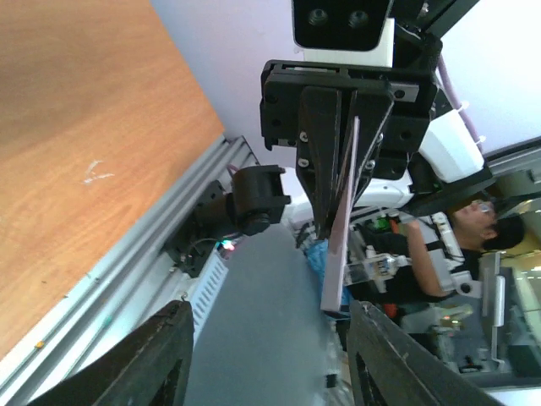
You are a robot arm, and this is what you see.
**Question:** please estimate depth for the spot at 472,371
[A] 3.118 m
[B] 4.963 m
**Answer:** [A]

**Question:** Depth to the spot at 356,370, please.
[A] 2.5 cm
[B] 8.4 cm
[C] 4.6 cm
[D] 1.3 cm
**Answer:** [B]

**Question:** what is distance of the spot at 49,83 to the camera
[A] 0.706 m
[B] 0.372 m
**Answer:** [B]

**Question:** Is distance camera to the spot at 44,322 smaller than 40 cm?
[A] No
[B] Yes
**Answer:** [B]

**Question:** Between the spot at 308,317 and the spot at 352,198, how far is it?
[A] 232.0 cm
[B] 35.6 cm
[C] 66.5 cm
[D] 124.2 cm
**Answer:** [C]

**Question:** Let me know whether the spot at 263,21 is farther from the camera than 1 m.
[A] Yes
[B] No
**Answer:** [B]

